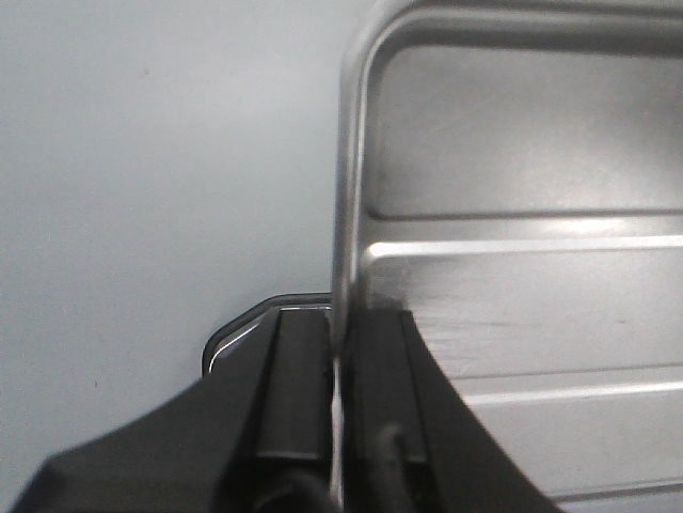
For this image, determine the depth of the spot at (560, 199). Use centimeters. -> 14.7
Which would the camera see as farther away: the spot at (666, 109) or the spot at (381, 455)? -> spot at (666, 109)
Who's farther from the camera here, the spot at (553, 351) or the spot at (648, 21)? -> spot at (553, 351)
